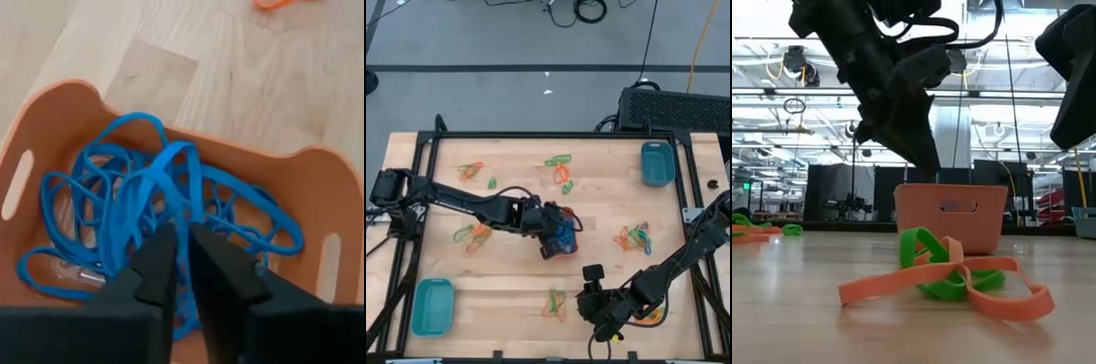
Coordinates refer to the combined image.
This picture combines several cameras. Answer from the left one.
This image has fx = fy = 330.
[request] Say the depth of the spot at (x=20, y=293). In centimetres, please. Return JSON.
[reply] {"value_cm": 13.0}
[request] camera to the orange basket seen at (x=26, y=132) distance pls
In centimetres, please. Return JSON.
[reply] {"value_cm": 13.9}
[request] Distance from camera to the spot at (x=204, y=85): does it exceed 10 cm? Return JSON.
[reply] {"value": true}
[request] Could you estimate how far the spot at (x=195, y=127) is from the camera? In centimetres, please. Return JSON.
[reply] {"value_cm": 21.0}
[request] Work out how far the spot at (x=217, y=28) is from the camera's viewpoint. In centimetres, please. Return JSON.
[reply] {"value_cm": 23.2}
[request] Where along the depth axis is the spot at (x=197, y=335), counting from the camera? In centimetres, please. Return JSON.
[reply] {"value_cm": 15.9}
